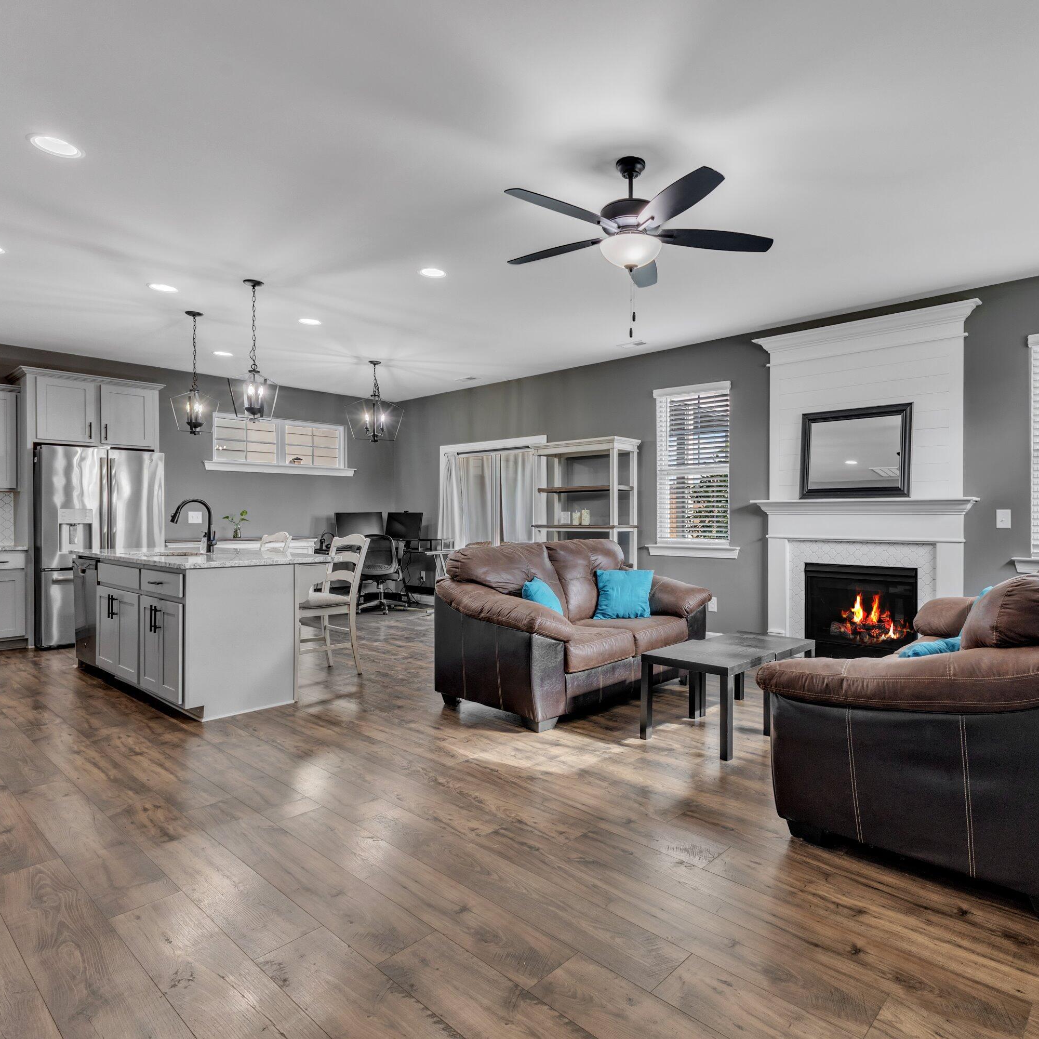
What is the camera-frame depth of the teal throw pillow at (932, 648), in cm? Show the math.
Edges: (897, 652), (960, 643)
Physical size parallel to the image plane ≈ 23.0 cm
Size in the image = √((960 - 897)² + (652 - 643)²) = 64 px
Focal length ≈ 710 px
Depth = focal length × physical size / size in the image = 710 × 23.0 / 64 = 255.2 cm
